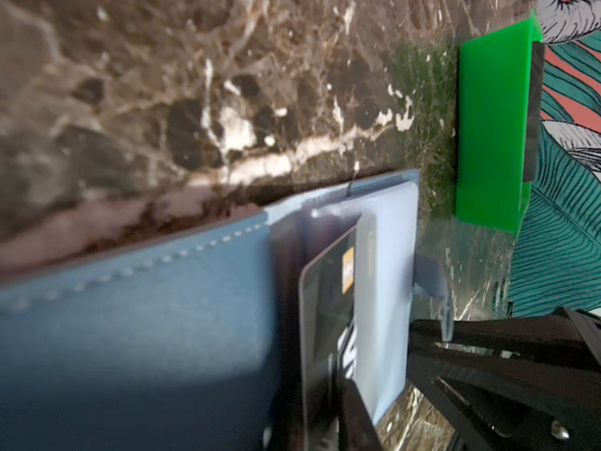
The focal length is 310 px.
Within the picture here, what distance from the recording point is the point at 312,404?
0.260ft

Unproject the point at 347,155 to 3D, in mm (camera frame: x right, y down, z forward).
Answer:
(17, -23, 110)

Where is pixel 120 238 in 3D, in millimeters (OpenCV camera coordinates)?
(-32, 2, 58)

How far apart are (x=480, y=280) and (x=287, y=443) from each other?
1.109 feet

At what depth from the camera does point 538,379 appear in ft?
0.410

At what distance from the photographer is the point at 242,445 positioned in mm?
75

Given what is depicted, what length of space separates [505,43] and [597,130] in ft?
1.872

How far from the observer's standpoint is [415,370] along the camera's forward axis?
154 mm

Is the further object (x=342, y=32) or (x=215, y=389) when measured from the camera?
(x=342, y=32)

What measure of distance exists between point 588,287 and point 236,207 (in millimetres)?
756

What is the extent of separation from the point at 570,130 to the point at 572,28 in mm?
179

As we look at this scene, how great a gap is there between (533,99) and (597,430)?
17.8 cm

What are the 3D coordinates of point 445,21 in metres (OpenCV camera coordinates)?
(0.083, -0.109, 0.172)

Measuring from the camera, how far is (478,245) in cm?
31.0

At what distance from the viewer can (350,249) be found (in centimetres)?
9.4

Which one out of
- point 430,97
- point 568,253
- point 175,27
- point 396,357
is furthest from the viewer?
point 568,253

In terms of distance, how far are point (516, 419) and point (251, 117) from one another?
16.8 centimetres

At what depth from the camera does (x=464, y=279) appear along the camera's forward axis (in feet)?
0.905

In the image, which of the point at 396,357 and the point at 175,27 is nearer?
the point at 175,27

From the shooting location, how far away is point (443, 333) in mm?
153

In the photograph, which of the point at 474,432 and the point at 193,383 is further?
the point at 474,432

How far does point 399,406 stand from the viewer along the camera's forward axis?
0.176 meters

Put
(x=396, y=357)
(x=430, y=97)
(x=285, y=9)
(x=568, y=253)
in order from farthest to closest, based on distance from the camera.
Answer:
(x=568, y=253), (x=430, y=97), (x=396, y=357), (x=285, y=9)
